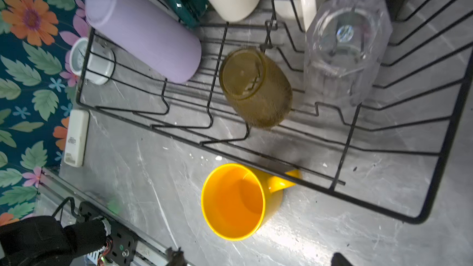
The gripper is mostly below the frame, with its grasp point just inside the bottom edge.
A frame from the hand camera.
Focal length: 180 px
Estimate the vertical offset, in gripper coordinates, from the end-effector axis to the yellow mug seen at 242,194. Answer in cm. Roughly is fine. You'd move 10 cm down.
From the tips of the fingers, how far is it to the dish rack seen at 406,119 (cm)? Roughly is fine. I estimate 25 cm.
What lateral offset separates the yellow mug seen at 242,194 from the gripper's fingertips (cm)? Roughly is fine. Estimate: 2 cm to the left.
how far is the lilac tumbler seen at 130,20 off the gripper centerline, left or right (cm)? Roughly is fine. I'd say 15 cm to the left.
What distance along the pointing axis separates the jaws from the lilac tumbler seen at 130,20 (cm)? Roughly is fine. It's 20 cm.
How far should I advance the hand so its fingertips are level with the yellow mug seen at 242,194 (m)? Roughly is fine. Roughly 0.18 m.
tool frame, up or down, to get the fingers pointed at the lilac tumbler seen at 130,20 It's up.
